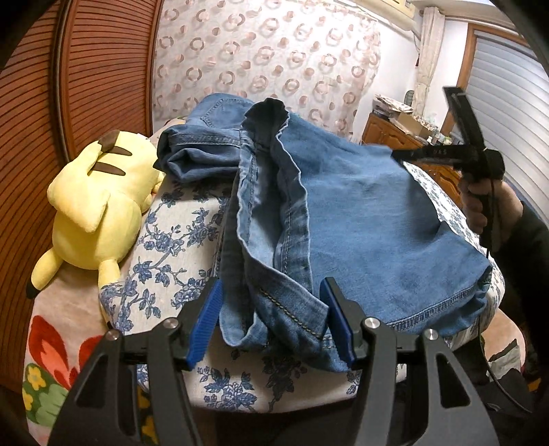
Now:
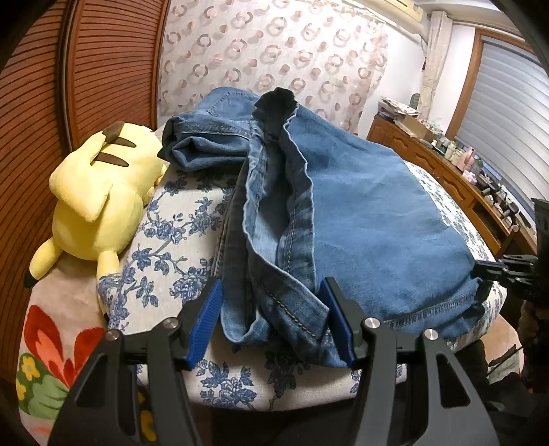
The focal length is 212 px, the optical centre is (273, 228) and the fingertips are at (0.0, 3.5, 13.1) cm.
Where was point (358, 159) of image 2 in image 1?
[351, 162]
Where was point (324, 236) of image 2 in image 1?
[317, 244]
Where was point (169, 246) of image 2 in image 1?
[168, 258]
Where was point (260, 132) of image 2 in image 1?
[250, 142]
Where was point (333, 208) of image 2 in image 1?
[326, 213]
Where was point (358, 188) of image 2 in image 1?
[350, 191]
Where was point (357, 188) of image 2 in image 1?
[349, 192]
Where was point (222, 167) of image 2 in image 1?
[218, 177]
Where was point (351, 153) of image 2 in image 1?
[343, 156]
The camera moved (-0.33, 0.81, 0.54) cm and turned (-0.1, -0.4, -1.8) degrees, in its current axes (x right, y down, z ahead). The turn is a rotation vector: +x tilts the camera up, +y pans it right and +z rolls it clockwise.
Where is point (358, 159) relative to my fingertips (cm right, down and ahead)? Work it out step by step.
Match in image 1: (351, 162)
Lens distortion: small
With the camera's turn undone = (351, 162) rotated by (0.1, 0.4, 1.8) degrees = (355, 164)
Disparity in y = 164 - 159 = 5 px, too small to triangulate
Depth by eye ≈ 25.6 cm
Right of the camera ≈ 11.4 cm
Down from the camera ≈ -9.1 cm
Offset = (right, down, depth) - fingertips = (11.4, -9.1, 25.6) - (0.0, 3.5, 13.1) = (11.4, -12.6, 12.5) cm
Between the fingers? no
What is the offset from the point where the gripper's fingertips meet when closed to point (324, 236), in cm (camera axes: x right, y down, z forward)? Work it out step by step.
Match in image 1: (317, 244)
Lens distortion: small
With the camera's turn undone = (317, 244) rotated by (0.1, 0.4, 1.8) degrees = (318, 245)
Disparity in y = 245 - 236 = 9 px, too small to triangulate
Depth by eye ≈ 17.2 cm
Right of the camera ≈ 4.3 cm
Down from the camera ≈ 0.7 cm
Offset = (right, down, depth) - fingertips = (4.3, 0.7, 17.2) - (0.0, 3.5, 13.1) = (4.3, -2.8, 4.1) cm
Between the fingers? no
